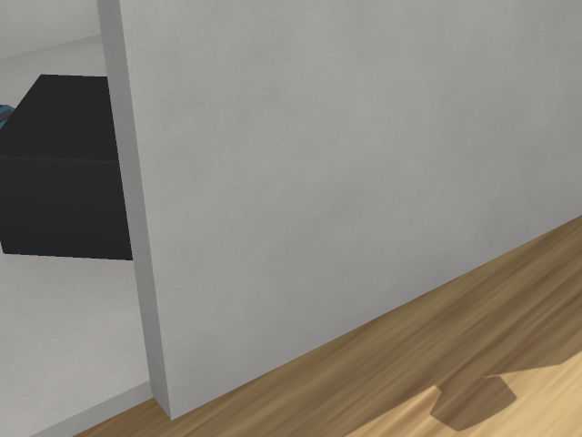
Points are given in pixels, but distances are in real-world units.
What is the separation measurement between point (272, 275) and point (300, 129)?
0.167ft

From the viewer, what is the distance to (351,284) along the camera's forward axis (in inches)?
11.59

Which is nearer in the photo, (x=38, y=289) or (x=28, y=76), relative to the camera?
(x=38, y=289)

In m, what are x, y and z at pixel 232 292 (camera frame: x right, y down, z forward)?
(-0.018, 0.023, 0.261)

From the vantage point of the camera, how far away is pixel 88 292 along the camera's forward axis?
0.317 meters

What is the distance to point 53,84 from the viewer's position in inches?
14.01

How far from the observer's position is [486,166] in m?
0.307

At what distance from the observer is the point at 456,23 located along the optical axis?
260 mm

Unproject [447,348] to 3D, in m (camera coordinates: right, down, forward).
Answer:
(0.057, 0.047, 0.305)

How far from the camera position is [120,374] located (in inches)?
11.11

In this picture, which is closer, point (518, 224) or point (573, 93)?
point (573, 93)

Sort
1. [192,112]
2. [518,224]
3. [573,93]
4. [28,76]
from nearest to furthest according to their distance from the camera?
[192,112] → [573,93] → [518,224] → [28,76]

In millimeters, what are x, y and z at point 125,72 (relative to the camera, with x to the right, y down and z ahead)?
(-40, -35, 203)

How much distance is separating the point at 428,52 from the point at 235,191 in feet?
0.247

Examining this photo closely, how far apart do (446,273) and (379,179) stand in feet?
0.227

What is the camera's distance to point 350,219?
0.908 feet

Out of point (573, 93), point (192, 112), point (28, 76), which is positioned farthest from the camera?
point (28, 76)

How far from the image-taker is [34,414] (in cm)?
26.8

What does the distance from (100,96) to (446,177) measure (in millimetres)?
148

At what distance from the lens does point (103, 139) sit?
318mm

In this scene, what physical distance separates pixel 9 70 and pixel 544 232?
30.4cm

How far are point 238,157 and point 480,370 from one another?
0.406 feet
